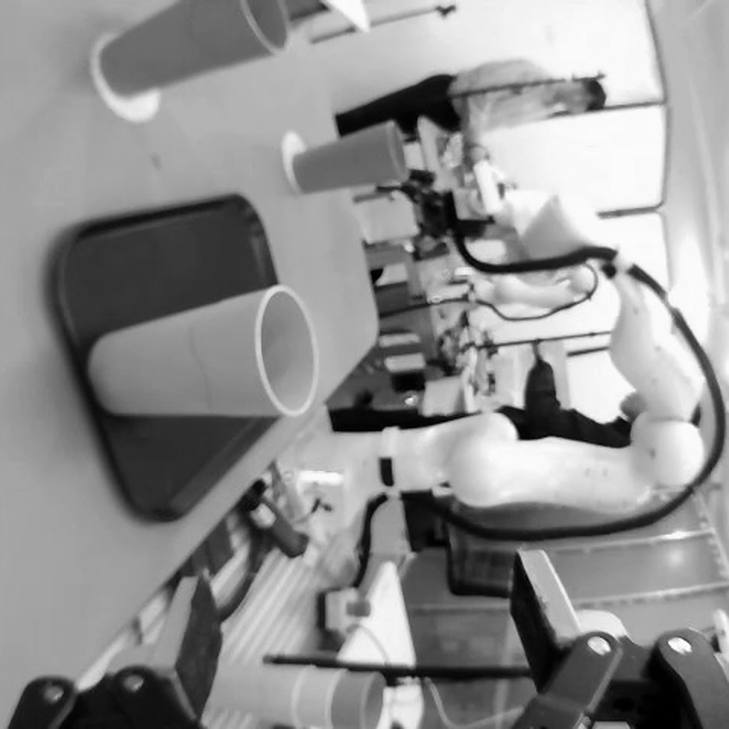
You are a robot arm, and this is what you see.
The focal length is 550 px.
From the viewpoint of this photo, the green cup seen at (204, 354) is 34 cm away.
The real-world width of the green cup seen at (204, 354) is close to 7 cm.
